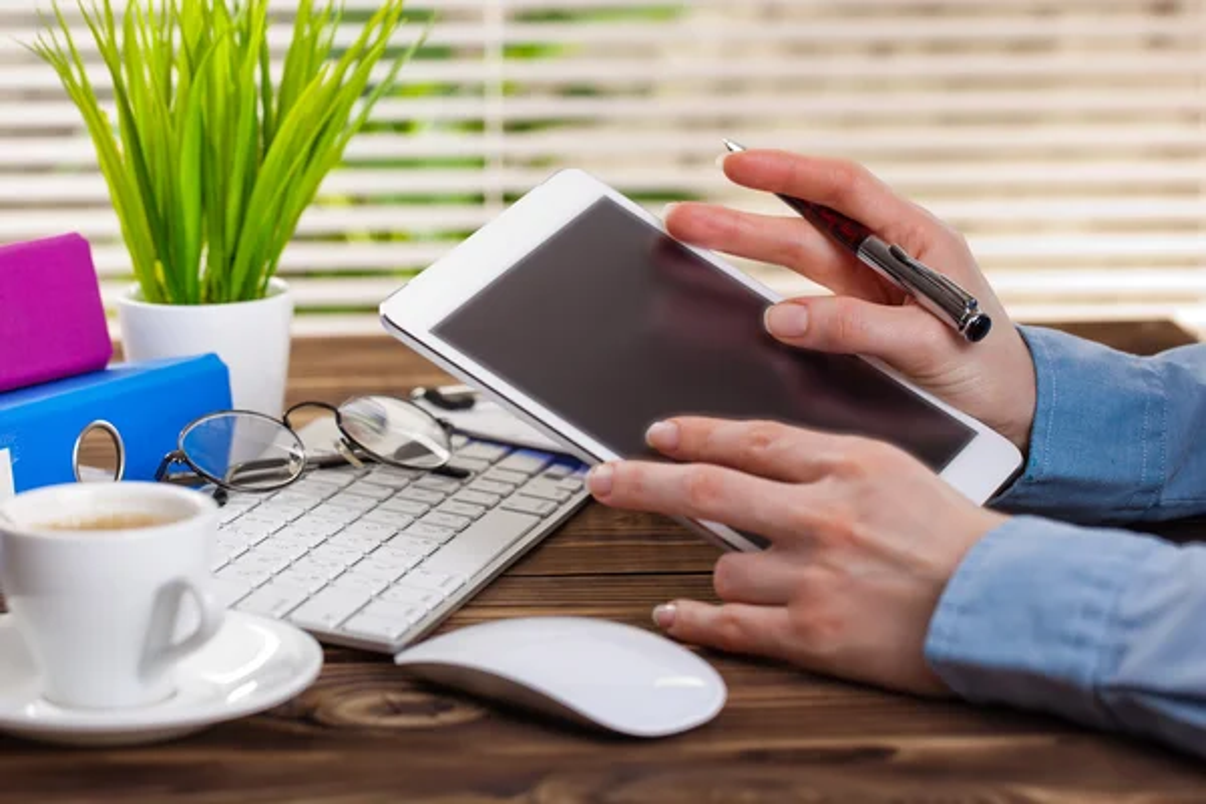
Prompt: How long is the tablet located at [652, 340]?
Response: 21.9 centimeters

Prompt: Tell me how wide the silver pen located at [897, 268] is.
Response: 1.2 centimeters

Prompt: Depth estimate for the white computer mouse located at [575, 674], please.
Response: 70.0 centimeters

